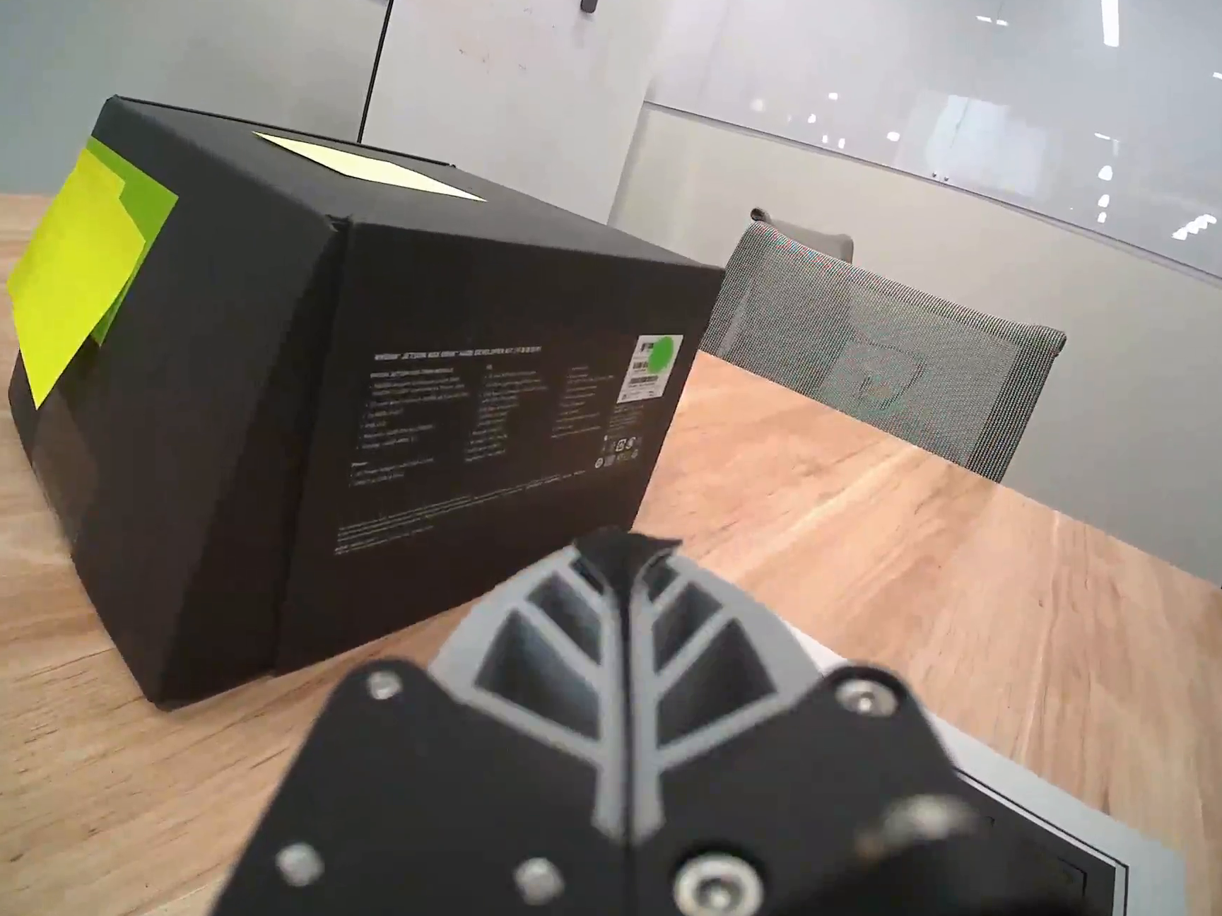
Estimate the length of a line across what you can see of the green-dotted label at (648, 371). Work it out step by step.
Actual size ≈ 3.3 cm
Edges: (639, 401), (661, 335)
Apparent size = √((661 − 639)² + (401 − 335)²) = 70 px
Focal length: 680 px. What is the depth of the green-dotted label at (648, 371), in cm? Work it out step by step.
Distance from the camera = focal length × actual size ÷ apparent size = 680 × 3.3 ÷ 70 = 32.1 cm
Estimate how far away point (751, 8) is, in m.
2.66
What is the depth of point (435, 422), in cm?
22.2
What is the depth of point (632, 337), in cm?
29.7
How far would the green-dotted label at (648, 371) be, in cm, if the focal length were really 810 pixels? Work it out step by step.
Distance from the camera = focal length × actual size ÷ apparent size = 810 × 3.3 ÷ 70 = 38.2 cm
